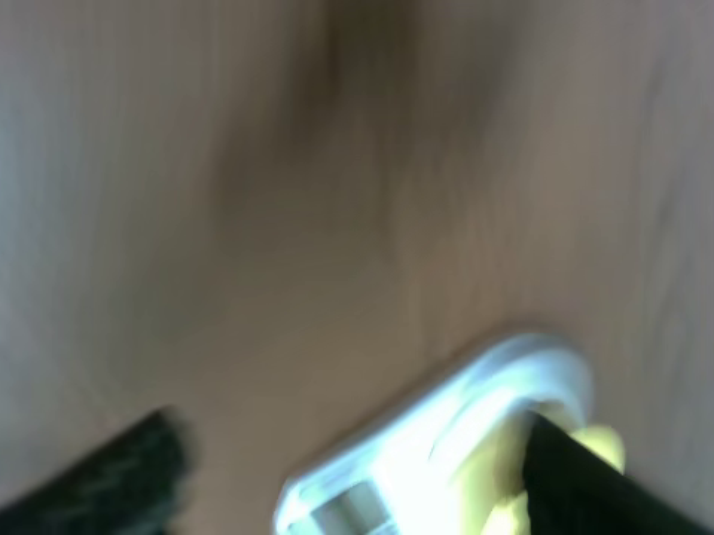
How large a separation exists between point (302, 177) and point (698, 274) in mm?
423

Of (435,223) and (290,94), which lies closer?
(290,94)

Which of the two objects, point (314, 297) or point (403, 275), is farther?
point (403, 275)

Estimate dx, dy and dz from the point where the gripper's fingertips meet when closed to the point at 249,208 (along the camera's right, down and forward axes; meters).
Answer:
(-0.051, -0.062, 0.141)

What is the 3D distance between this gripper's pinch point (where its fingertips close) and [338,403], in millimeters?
204

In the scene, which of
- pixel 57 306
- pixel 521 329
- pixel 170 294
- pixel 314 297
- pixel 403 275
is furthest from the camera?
pixel 521 329

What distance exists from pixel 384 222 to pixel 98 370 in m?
0.16

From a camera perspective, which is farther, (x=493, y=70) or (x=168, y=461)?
(x=493, y=70)

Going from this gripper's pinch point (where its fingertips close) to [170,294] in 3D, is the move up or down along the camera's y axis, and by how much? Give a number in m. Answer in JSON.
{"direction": "up", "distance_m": 0.021}

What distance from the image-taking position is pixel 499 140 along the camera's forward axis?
0.30 metres

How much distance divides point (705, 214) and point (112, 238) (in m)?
0.49

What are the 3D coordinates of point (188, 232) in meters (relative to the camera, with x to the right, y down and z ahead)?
(-0.079, -0.016, 0.225)

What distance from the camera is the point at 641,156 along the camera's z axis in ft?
1.23

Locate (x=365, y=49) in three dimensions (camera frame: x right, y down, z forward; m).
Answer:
(0.004, -0.110, 0.244)

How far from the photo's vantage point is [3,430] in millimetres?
208

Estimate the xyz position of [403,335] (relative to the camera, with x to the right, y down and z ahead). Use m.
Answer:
(0.029, 0.042, 0.304)

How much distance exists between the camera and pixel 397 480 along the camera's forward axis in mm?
302

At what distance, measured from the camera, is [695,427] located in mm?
554

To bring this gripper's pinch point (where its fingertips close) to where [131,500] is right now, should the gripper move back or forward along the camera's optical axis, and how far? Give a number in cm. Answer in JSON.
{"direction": "back", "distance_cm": 2.1}

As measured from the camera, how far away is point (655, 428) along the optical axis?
0.51m

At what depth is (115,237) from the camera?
21.0cm

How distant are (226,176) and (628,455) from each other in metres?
0.49

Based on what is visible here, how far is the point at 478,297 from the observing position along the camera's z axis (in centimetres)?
32.9

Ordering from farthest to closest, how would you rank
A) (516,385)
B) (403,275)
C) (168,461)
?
(516,385), (403,275), (168,461)

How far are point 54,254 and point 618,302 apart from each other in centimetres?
41.1

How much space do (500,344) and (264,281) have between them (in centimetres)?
19.0

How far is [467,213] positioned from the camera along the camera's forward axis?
30.5cm
